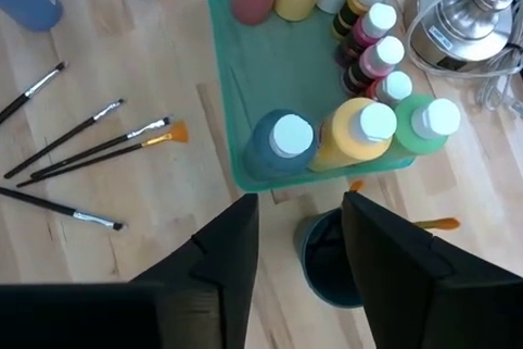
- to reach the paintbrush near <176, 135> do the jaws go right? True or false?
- False
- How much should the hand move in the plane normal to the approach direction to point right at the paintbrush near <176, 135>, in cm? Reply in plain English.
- To line the gripper up with the paintbrush near <176, 135> in its own frame, it should move 11.9 cm left and 6.5 cm down.
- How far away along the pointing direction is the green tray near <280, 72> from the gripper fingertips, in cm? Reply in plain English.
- Only counting the approach direction, the green tray is forward of the fingertip plane by 32.1 cm.
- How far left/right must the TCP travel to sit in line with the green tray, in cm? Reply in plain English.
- The horizontal offset in the image from the tool tip to the green tray is 0.5 cm left.
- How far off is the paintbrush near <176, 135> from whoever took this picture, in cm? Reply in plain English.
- In camera coordinates, the paintbrush near <176, 135> has a depth of 38.5 cm.
